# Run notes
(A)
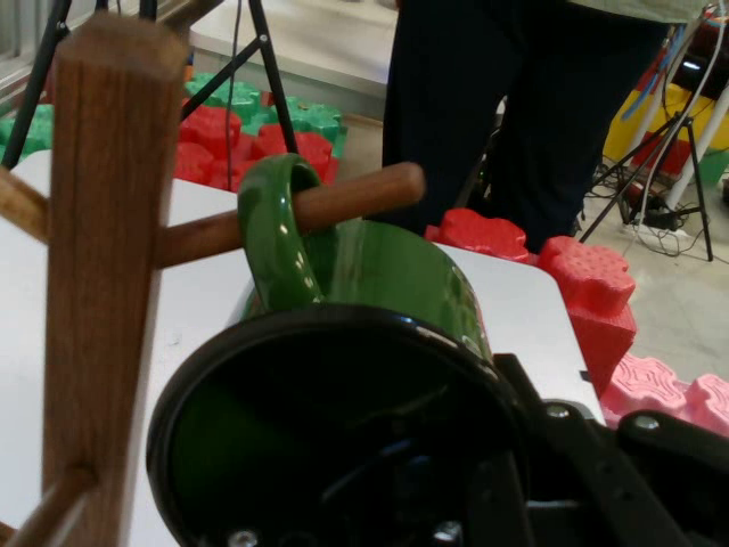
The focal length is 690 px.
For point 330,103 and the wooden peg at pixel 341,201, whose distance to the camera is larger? Point 330,103
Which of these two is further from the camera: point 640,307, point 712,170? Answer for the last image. Point 712,170
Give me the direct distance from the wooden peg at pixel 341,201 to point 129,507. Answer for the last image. 130 mm
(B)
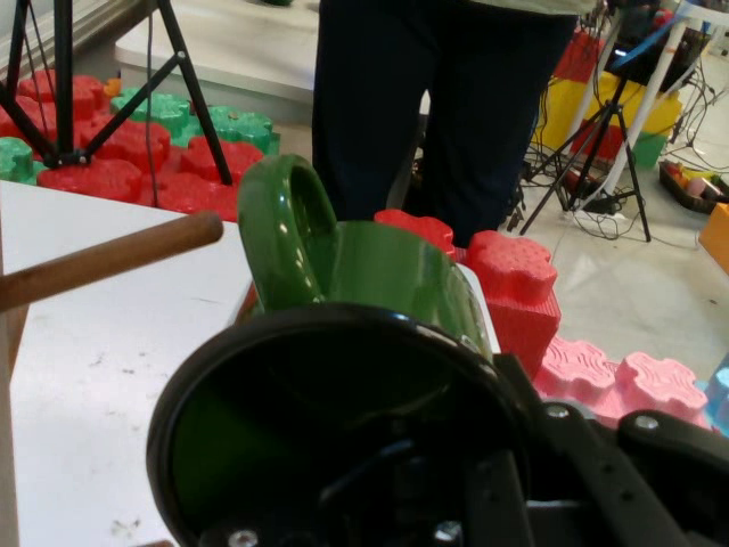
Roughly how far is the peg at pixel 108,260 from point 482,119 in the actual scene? 939 mm
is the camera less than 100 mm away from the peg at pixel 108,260 No
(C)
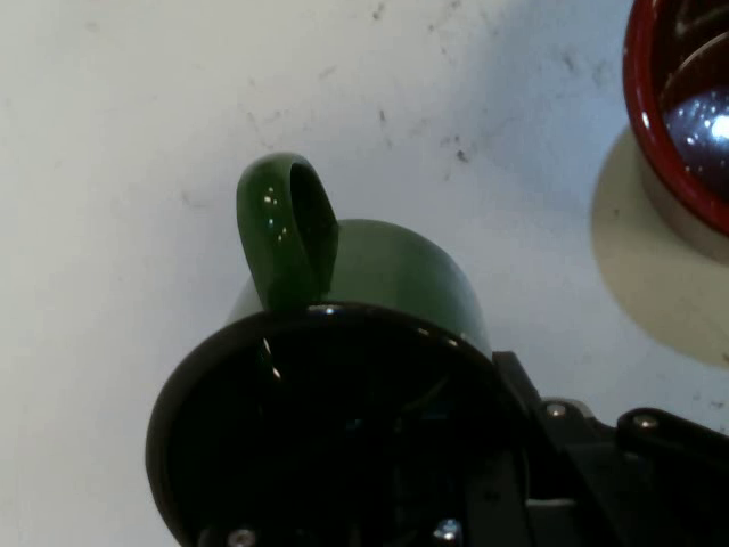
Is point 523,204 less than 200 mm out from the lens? No
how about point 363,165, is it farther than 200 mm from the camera Yes
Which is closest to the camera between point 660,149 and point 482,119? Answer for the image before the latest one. Point 482,119
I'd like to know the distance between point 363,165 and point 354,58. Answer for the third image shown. 44 mm
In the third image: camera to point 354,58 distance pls 281 mm
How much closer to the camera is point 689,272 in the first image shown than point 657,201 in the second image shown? 619 mm
